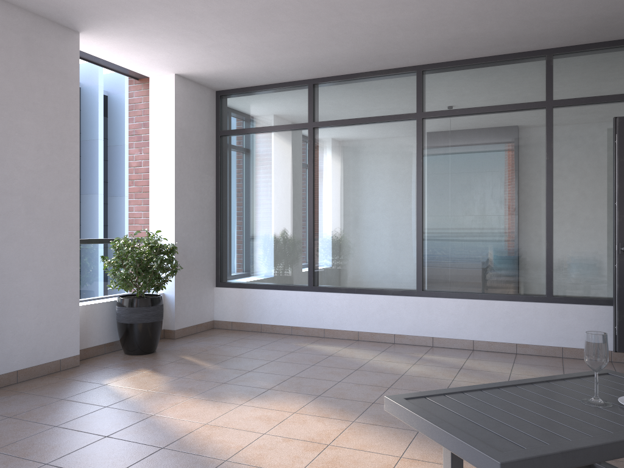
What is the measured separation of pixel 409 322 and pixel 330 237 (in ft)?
4.15

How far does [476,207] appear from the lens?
539 cm

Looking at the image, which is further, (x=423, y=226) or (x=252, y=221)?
(x=252, y=221)

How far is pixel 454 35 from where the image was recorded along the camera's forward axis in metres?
4.77

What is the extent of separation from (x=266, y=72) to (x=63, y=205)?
257 cm

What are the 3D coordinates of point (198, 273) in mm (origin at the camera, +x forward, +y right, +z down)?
(6291, -1323, 458)

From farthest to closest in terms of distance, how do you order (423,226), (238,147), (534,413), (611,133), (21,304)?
(238,147), (423,226), (611,133), (21,304), (534,413)

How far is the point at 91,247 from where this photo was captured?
17.3ft

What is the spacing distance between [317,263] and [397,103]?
1.95 metres

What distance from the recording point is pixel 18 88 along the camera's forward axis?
4168 mm

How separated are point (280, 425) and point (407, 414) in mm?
1378

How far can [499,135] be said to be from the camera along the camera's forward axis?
530 centimetres

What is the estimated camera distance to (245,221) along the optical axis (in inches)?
255

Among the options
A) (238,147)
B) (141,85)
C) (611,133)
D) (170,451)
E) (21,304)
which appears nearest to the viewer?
(170,451)

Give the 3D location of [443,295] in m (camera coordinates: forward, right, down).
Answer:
(5.50, 1.34, 0.62)

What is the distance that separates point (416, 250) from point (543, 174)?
1.42 m

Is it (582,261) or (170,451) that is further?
(582,261)

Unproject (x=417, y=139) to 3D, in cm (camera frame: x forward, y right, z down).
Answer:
(561, 109, -98)

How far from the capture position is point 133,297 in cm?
517

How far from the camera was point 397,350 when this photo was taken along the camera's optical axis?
5.35 m

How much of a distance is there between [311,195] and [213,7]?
8.01 feet

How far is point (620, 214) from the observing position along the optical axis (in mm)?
4589

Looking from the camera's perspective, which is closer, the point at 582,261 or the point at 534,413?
the point at 534,413
